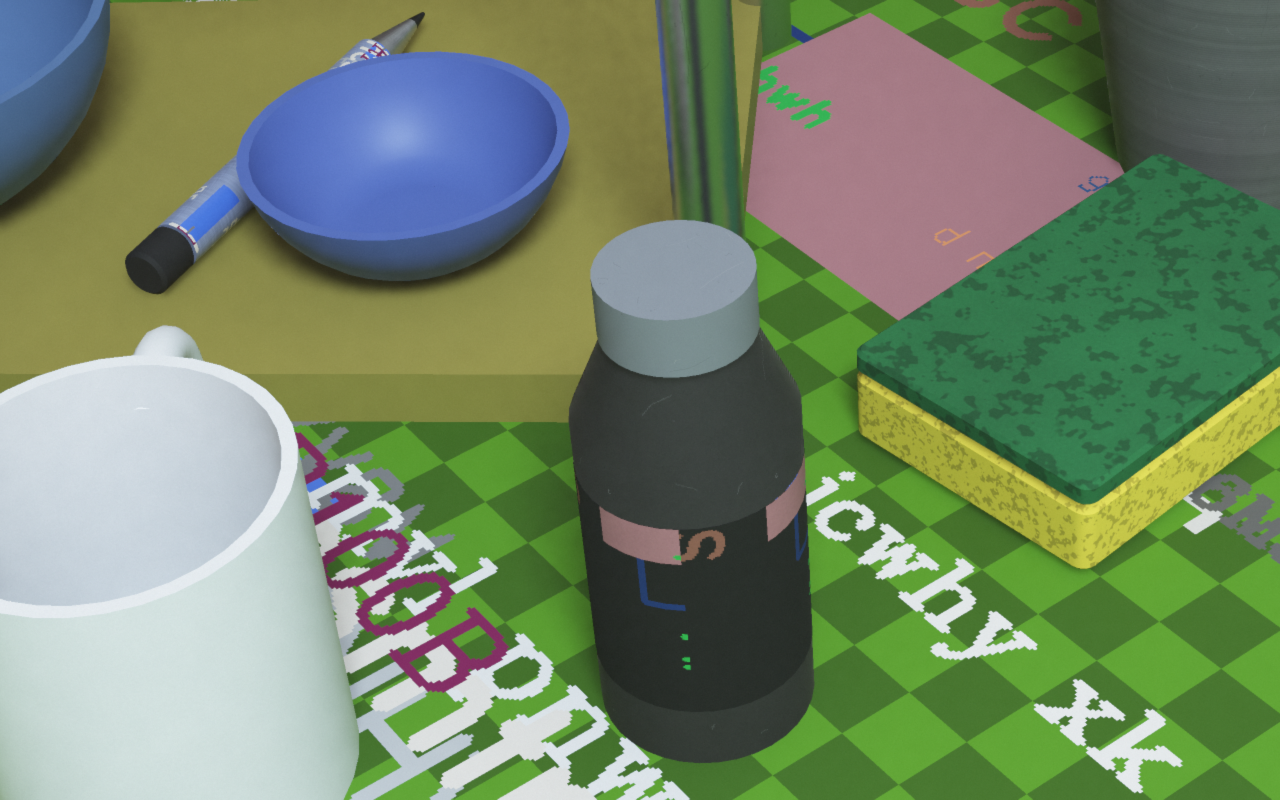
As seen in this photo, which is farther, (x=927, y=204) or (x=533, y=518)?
(x=927, y=204)

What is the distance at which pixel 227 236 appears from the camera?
2.072 ft

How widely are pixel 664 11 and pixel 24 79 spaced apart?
0.241 meters

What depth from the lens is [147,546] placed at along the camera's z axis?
1.707 ft

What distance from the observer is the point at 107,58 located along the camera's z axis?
0.702 meters

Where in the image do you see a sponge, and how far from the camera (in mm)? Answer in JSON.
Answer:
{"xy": [1092, 362], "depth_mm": 551}

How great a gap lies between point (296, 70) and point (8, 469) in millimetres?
225

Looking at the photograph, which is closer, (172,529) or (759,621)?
(759,621)

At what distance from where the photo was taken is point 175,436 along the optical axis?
501 millimetres

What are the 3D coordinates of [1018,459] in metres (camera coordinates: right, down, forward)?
(0.080, 0.013, 0.532)

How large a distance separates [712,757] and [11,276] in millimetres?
234

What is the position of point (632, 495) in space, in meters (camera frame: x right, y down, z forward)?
(-0.001, 0.018, 0.461)

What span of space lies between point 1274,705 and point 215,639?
0.211 m

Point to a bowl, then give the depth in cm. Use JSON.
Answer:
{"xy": [405, 162], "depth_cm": 64.0}

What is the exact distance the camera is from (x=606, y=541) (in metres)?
0.474

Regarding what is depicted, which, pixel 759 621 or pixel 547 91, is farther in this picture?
pixel 547 91

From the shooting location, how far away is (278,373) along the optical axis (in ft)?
1.927

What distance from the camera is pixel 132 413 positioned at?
0.498 meters

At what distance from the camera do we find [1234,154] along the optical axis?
61.5 centimetres
